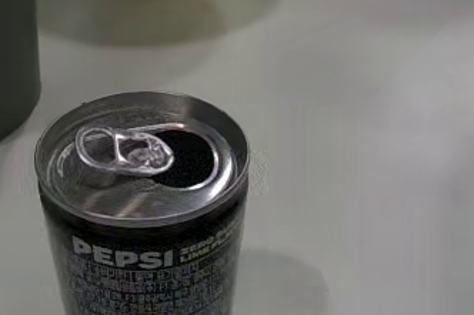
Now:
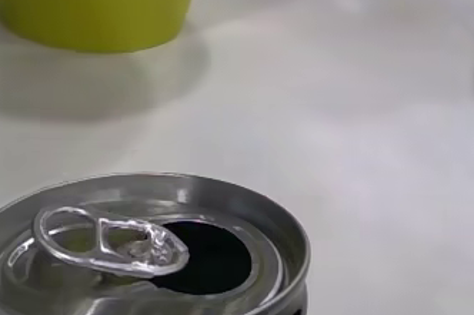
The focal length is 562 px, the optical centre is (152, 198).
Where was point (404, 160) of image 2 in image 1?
[462, 62]
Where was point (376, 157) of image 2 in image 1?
[433, 61]
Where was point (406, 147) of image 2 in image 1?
[465, 52]
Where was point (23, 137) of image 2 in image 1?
[112, 59]
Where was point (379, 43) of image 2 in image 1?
out of view
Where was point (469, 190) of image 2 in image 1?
out of view
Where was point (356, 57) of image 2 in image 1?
out of view
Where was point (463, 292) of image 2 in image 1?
out of view
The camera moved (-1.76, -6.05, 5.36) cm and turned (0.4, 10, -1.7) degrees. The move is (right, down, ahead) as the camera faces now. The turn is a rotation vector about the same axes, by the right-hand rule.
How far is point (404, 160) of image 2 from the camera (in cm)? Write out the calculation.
In image 1: (462, 62)
Lens distortion: small
Without the rotation = (462, 62) rotated by (-0.4, -10, 1.7) degrees = (347, 83)
Shift in y = 83 - 160 = -77 px
Pixels from centre = 83 - 198 = -115 px
Depth = (focal length * move down - pixels from centre * move ahead) / shift = (562 * (-6.05) - (-115) * 5.36) / (-77) = (-3400.1 - (-616.4)) / (-77) = -2783.7 / (-77) = 36.2 cm
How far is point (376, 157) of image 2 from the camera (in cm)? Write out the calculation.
In image 1: (433, 61)
Lens distortion: small
Without the rotation = (433, 61) rotated by (-0.4, -10, 1.7) degrees = (322, 81)
Shift in y = 81 - 157 = -76 px
Pixels from centre = 81 - 198 = -117 px
Depth = (focal length * move down - pixels from centre * move ahead) / shift = (562 * (-6.05) - (-117) * 5.36) / (-76) = (-3400.1 - (-627.12)) / (-76) = -2772.98 / (-76) = 36.5 cm
